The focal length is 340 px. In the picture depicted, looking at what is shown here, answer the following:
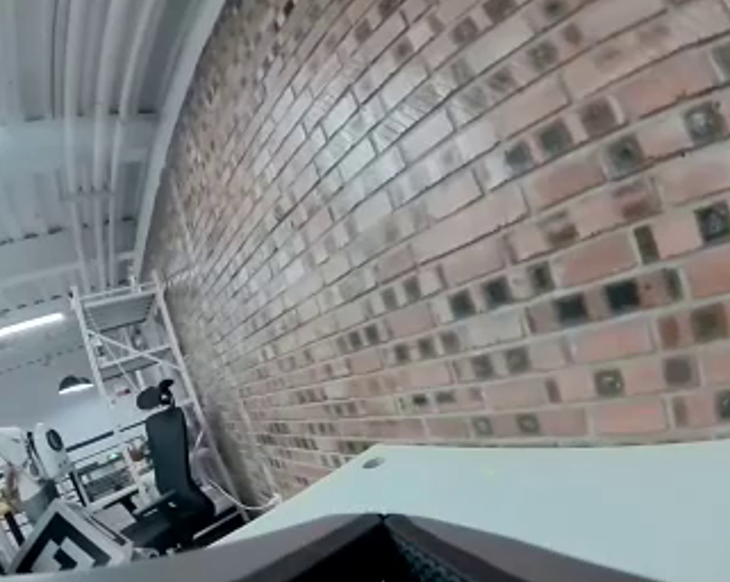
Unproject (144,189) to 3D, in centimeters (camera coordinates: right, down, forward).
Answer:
(-163.9, -79.7, 236.9)

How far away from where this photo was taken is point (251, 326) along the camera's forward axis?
1298mm

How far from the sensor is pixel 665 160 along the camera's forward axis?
13.50 inches

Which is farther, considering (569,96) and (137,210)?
(137,210)

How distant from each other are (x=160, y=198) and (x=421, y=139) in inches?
79.15

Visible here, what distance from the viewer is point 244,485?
199.3 centimetres

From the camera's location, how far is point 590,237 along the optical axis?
43.1 cm

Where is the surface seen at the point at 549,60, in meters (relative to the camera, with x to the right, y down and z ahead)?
(0.257, -0.345, 0.427)

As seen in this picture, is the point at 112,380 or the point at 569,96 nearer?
the point at 569,96

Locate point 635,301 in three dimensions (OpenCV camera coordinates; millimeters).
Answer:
(367, 2, 393)

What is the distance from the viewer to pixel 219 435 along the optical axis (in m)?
2.104

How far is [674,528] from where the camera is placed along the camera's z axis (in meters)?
0.228

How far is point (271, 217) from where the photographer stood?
104.4cm

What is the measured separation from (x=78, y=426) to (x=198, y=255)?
403.2 centimetres

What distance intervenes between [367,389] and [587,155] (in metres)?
0.688

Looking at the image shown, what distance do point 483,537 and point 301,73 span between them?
100.4 cm

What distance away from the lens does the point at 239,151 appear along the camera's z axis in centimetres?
113.3

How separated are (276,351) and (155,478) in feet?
4.568

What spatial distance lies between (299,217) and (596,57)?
74.8 cm

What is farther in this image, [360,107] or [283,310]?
[283,310]

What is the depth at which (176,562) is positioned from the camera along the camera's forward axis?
6.3 cm

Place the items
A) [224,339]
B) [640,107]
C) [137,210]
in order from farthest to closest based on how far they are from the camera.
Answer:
[137,210] → [224,339] → [640,107]

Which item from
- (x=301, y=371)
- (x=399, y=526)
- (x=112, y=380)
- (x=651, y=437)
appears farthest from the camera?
(x=112, y=380)
